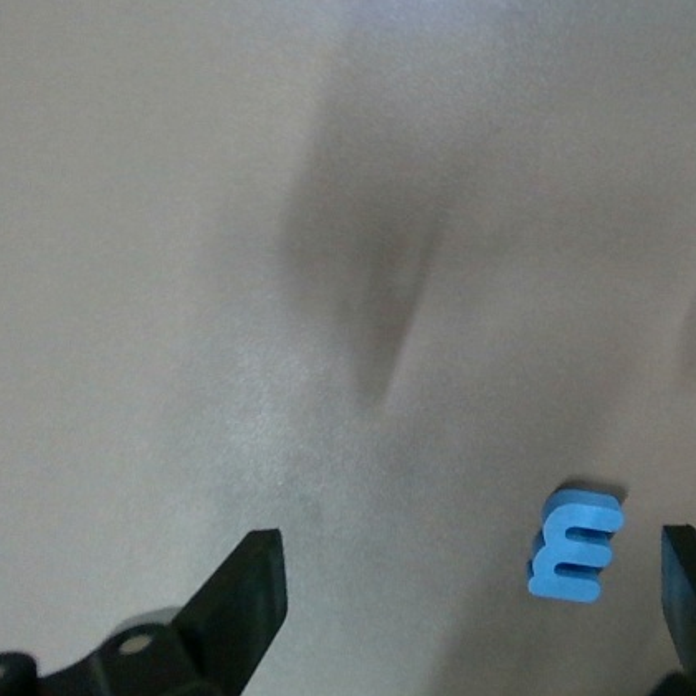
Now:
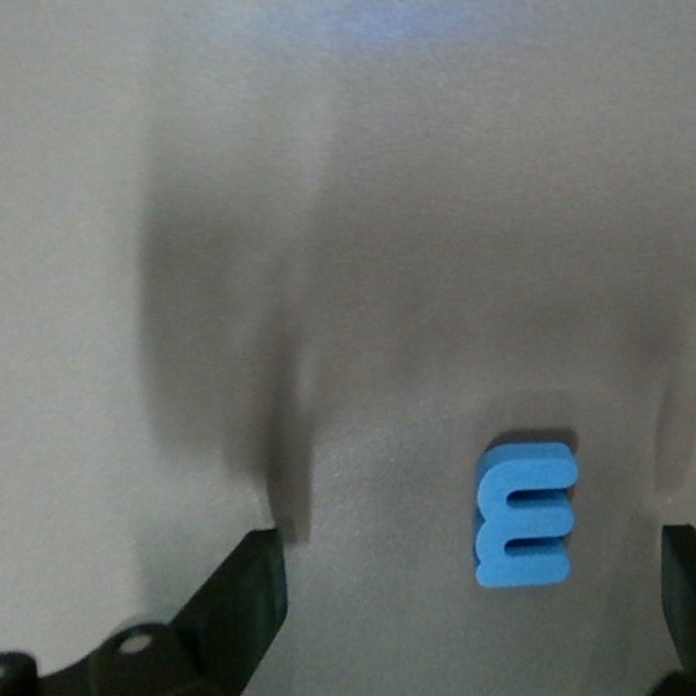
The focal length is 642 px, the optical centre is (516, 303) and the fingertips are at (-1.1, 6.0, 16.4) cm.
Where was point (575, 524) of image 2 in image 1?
[609, 559]
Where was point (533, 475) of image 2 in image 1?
[588, 517]
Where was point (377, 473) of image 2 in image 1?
[453, 492]
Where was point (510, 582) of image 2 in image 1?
[553, 594]
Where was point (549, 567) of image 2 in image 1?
[587, 588]
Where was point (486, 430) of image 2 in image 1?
[555, 471]
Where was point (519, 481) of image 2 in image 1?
[577, 520]
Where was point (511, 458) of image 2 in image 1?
[574, 502]
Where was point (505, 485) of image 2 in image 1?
[566, 521]
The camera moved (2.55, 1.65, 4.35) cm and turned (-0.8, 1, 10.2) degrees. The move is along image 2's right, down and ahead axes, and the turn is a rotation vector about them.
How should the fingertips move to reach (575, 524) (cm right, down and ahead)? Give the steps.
In image 1: (609, 559)
Lens distortion: small
Corrected for the turn = (609, 559) rotated by (0.8, -1, -10.2) degrees = (640, 529)
Parallax in x = 640 − 575 = 65 px
Pixels from centre = 640 − 516 = 124 px
Depth = (focal length × move right − pixels from centre × move ahead) ÷ parallax = (642 × 2.55 − 124 × 4.35) ÷ 65 = (1637.1 − 539.4) ÷ 65 = 1097.7 ÷ 65 = 16.9 cm
Right of the camera = (x − centre x) × depth ÷ focal length = (575 − 516) × 16.9 ÷ 642 = 1.6 cm
Down from the camera = (y − centre y) × depth ÷ focal length = (524 − 303) × 16.9 ÷ 642 = 5.8 cm
Offset = (right, down, depth) − fingertips = (1.6, 5.8, 16.9) − (-1.1, 6.0, 16.4) = (2.7, -0.2, 0.5) cm
Between the fingers? maybe
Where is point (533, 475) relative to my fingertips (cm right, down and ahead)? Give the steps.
In image 1: (588, 517)
Lens distortion: small
Corrected for the turn = (588, 517) rotated by (0.8, -1, -10.2) degrees = (612, 492)
Parallax in x = 612 − 533 = 79 px
Pixels from centre = 612 − 516 = 96 px
Depth = (focal length × move right − pixels from centre × move ahead) ÷ parallax = (642 × 2.55 − 96 × 4.35) ÷ 79 = (1637.1 − 417.6) ÷ 79 = 1219.5 ÷ 79 = 15.4 cm
Right of the camera = (x − centre x) × depth ÷ focal length = (533 − 516) × 15.4 ÷ 642 = 0.4 cm
Down from the camera = (y − centre y) × depth ÷ focal length = (475 − 303) × 15.4 ÷ 642 = 4.1 cm
Offset = (right, down, depth) − fingertips = (0.4, 4.1, 15.4) − (-1.1, 6.0, 16.4) = (1.5, -1.9, -1.0) cm
Between the fingers? no
